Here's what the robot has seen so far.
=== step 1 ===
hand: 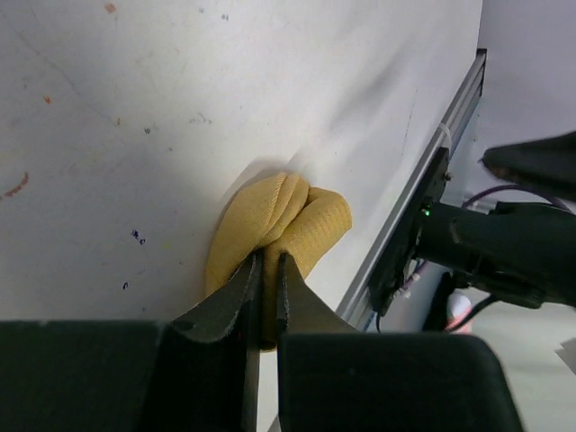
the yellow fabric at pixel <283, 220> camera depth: 0.144 m
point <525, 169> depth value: 0.120 m
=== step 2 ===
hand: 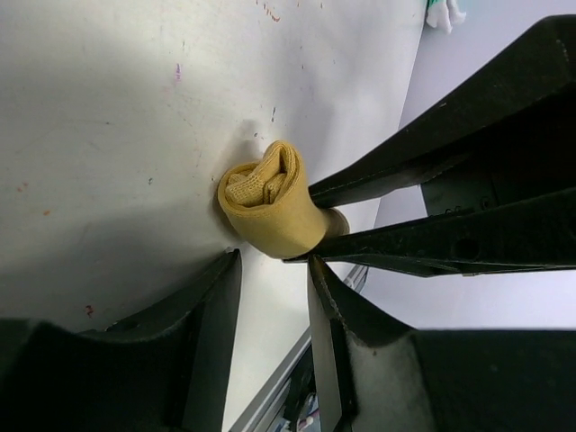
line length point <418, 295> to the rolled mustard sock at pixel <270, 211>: 0.604 m
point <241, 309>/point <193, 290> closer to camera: point <193, 290>
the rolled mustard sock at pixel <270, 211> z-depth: 0.116 m
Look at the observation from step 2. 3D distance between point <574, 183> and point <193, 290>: 0.117 m
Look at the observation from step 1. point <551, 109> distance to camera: 0.496 m
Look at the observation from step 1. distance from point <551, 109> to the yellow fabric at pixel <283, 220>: 0.540 m
